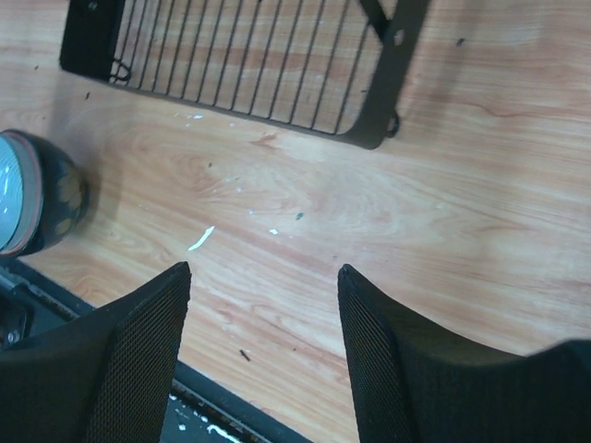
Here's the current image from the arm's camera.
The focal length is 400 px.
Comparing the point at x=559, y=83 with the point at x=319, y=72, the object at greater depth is the point at x=319, y=72.
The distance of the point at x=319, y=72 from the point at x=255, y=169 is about 8.8 centimetres.
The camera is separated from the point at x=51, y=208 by 34.5 centimetres.
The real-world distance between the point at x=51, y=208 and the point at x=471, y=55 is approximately 35.3 centimetres.
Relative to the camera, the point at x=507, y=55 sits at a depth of 23.7 centimetres.
